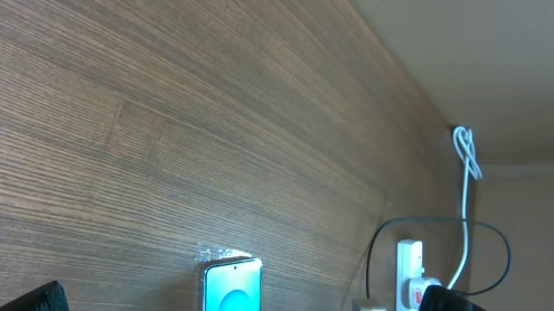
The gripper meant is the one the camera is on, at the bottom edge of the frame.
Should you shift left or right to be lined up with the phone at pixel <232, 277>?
left
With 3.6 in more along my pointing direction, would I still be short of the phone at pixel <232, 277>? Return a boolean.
true
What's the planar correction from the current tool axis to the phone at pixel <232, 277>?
left: 0.6 in and down: 6.4 in
